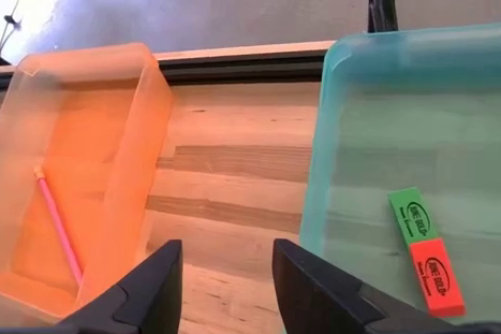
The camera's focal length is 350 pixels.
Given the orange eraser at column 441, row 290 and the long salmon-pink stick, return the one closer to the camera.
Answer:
the orange eraser
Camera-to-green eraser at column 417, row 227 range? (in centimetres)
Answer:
24.5 cm
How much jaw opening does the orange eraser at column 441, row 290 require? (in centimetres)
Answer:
2.1 cm
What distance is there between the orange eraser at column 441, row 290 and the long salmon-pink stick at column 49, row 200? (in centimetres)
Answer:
37.9 cm
